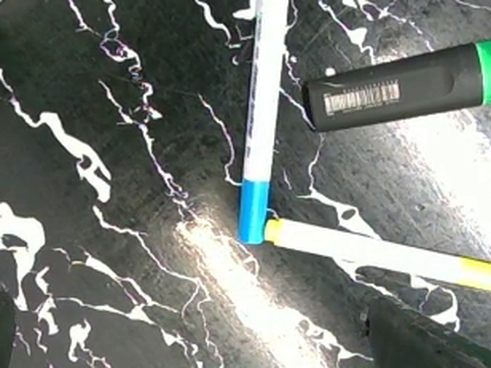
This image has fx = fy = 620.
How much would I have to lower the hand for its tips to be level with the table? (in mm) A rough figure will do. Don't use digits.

one hundred fifty-eight millimetres

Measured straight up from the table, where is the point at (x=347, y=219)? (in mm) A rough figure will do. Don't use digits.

zero millimetres

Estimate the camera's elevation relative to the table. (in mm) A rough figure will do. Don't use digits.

three hundred millimetres

